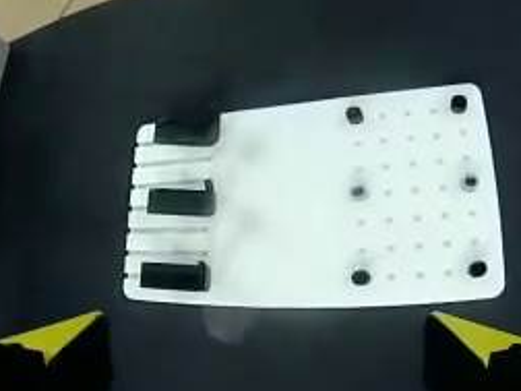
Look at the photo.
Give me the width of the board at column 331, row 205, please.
16 cm
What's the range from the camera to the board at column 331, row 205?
32 cm
